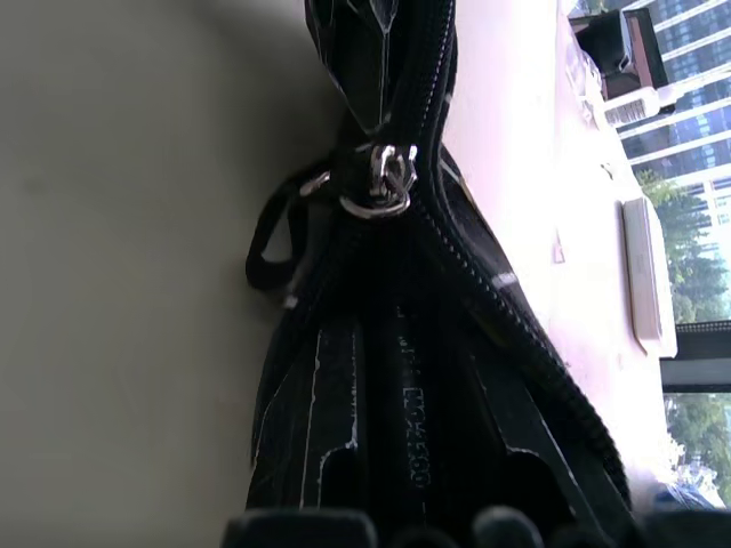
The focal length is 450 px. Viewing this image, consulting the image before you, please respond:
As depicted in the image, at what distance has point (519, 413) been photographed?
2.39 inches

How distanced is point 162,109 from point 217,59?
23 millimetres

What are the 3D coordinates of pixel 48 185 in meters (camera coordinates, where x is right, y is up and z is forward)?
(-0.057, 0.016, 0.082)

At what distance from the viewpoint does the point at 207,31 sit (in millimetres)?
114

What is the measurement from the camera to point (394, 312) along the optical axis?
7.9 centimetres

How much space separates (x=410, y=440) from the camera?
64 mm

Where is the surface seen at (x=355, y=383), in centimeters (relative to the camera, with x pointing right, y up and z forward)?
(0.0, -1.6, 6.5)

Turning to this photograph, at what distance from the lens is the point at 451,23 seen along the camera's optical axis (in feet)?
0.26

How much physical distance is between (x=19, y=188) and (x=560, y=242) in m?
0.31

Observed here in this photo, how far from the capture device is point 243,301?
10.4cm

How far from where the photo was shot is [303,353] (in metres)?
0.07

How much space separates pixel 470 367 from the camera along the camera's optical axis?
6.7 centimetres

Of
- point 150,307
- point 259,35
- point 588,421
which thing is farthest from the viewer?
point 259,35

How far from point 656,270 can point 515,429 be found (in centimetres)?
51.3

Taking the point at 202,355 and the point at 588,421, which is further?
the point at 202,355

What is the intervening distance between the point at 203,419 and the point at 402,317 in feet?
0.16

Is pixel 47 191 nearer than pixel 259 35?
Yes

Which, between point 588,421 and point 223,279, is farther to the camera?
point 223,279

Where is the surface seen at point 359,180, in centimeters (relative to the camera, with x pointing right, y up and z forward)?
(0.0, 1.6, 7.6)

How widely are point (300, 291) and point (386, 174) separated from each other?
25 millimetres

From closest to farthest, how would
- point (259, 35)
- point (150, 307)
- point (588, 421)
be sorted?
point (588, 421) → point (150, 307) → point (259, 35)

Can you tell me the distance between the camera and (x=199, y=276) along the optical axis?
9.8 centimetres
